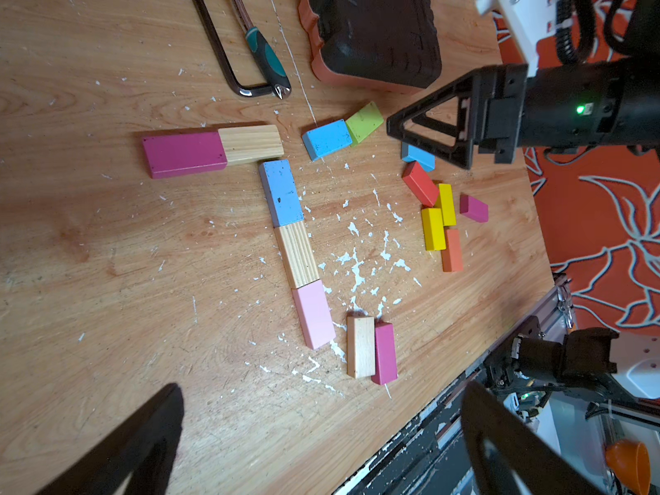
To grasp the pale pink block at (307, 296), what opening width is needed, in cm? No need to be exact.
approx. 3 cm
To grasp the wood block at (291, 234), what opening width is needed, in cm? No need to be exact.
approx. 3 cm
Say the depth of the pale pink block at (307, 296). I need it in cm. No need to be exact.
approx. 28 cm
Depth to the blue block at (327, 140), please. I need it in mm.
approx. 315 mm
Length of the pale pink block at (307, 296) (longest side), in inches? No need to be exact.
approx. 2 in
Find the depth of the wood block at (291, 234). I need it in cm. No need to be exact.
approx. 28 cm
